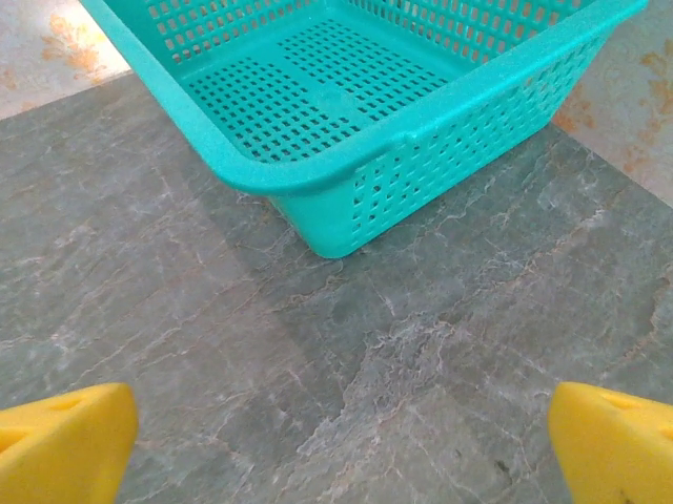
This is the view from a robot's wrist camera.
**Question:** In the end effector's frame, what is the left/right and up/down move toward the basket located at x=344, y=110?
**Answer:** right 0.2 centimetres, up 2.8 centimetres

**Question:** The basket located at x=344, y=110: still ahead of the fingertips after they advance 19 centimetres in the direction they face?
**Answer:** yes

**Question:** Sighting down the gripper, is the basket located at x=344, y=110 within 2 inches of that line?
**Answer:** yes

